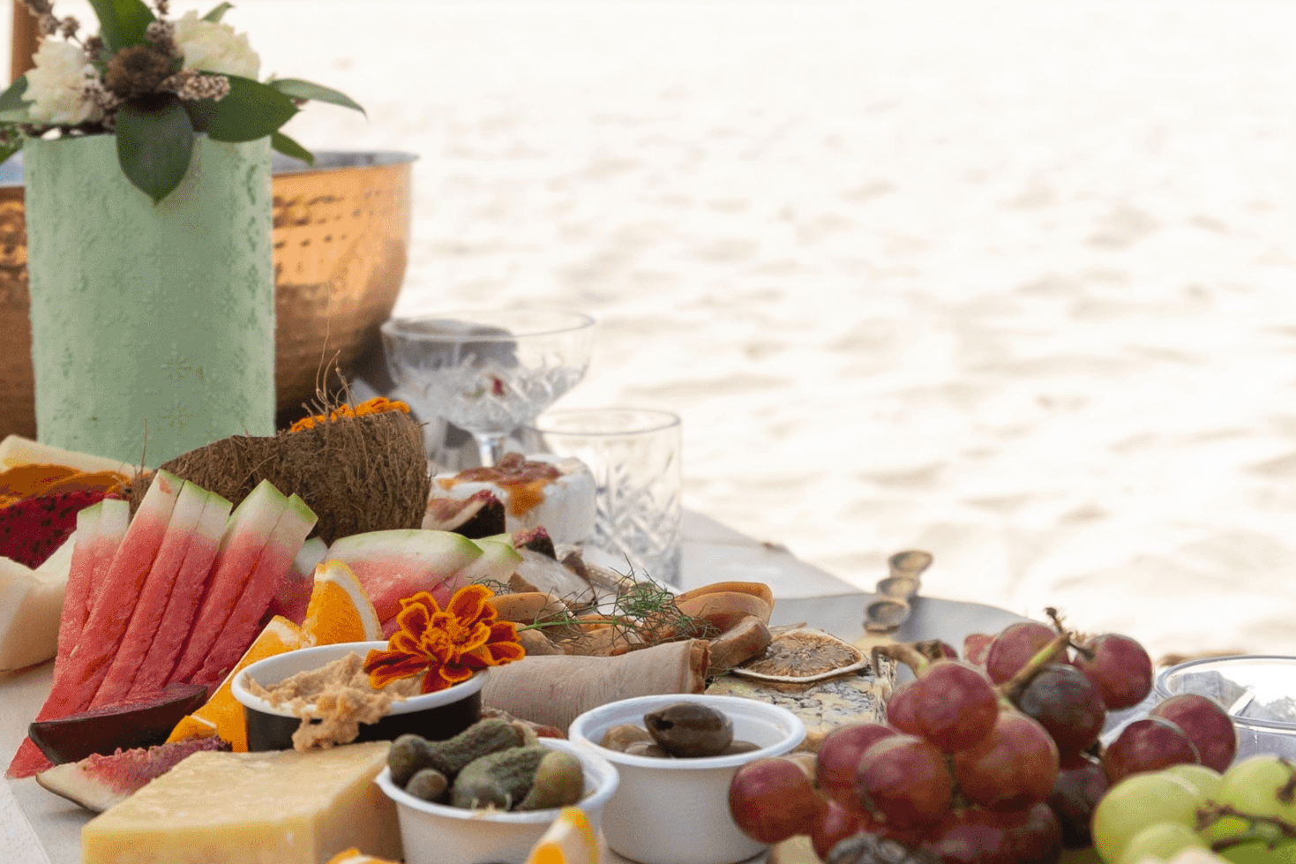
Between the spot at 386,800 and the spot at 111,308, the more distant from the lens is the spot at 111,308.
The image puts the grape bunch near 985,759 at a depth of 73.0 cm.
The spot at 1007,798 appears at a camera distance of 73.4 cm.
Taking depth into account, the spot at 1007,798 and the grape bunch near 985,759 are 1.3 cm apart.
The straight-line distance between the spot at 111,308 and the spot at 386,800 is 48.0 cm.
